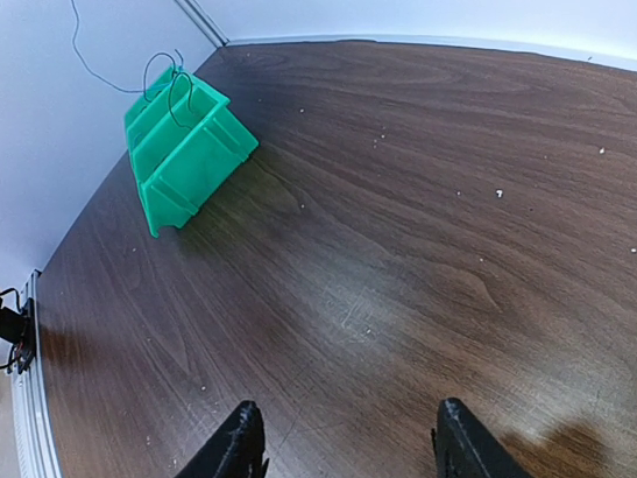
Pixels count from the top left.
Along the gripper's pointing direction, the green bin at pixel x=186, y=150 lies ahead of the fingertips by 0.347 metres.
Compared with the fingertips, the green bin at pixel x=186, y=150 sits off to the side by 0.179 metres to the left.
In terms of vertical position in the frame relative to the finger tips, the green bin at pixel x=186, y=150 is further up.
